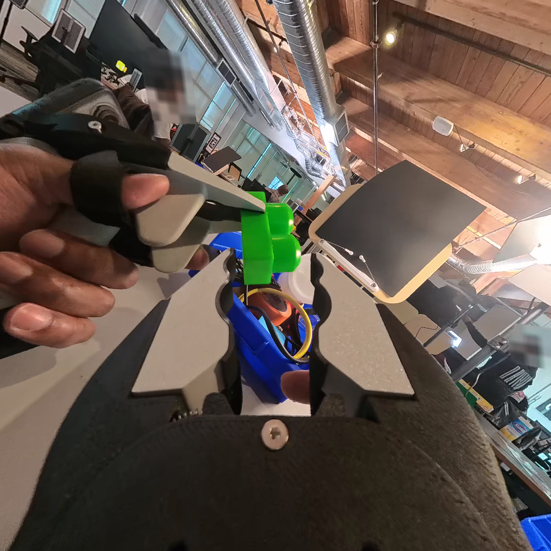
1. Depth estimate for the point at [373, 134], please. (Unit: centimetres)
433.7 centimetres
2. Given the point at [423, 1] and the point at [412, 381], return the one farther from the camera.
the point at [423, 1]
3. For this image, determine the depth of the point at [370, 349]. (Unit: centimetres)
7.5 centimetres
